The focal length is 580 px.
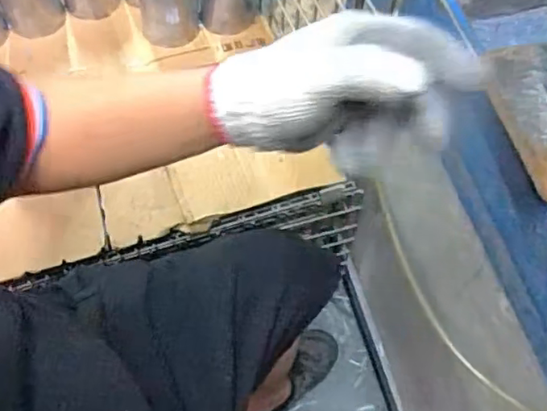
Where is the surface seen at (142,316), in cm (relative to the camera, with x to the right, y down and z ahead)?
(-12.9, 10.9, 56.0)

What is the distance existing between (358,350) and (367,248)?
288mm

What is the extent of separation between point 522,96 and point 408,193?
0.31m

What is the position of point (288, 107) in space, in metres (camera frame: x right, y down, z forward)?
(0.009, -0.062, 0.373)

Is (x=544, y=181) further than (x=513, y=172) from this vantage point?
No

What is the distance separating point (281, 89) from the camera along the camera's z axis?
37.3cm

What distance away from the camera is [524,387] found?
59.4 cm

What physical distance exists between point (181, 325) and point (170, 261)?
3.37 inches

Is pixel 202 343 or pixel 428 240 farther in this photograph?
pixel 428 240

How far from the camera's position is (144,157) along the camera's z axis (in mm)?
457

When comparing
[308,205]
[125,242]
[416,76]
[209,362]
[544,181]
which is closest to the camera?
[416,76]

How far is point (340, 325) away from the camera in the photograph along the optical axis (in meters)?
1.27

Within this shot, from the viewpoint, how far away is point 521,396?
0.60 metres

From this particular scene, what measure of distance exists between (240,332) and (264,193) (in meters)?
0.22

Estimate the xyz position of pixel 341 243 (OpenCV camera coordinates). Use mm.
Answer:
(118, 67, 1019)

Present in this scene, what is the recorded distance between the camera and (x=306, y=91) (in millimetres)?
362

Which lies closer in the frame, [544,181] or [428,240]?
[544,181]

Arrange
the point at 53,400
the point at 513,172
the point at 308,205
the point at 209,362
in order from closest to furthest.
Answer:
the point at 53,400 → the point at 513,172 → the point at 209,362 → the point at 308,205

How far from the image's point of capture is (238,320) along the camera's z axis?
674 mm

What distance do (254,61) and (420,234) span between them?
47.7cm

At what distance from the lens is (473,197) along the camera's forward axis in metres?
0.60

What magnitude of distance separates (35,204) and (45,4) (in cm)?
36.0

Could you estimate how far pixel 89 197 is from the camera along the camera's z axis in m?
0.78
